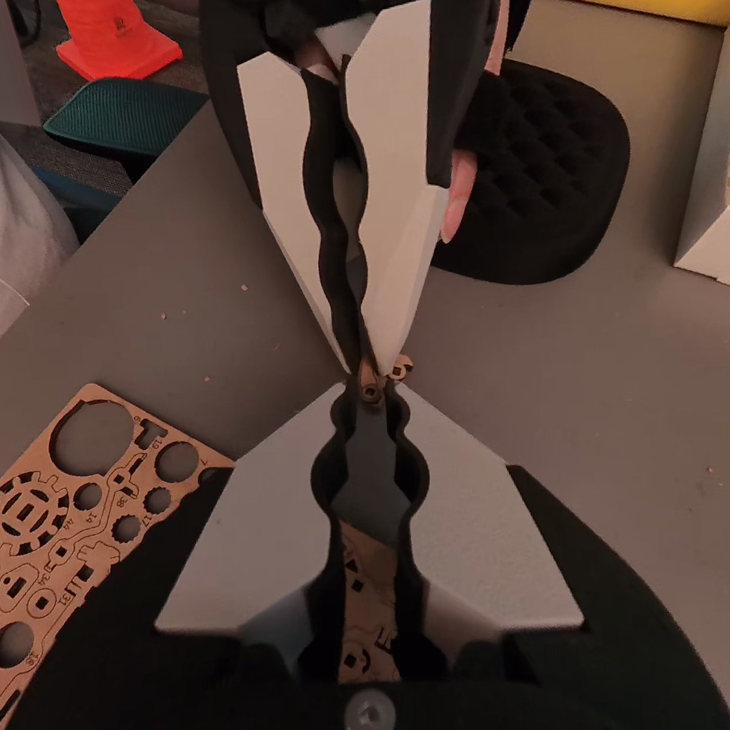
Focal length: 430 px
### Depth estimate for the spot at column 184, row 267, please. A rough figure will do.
Approx. 21 cm.

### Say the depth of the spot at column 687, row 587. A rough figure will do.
Approx. 13 cm.

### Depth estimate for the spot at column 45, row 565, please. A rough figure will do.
Approx. 14 cm.

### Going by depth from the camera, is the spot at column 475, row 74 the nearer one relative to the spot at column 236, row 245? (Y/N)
Y.

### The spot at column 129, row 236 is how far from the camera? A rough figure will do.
Approx. 22 cm.

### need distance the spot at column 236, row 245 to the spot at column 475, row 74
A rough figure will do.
Approx. 13 cm.

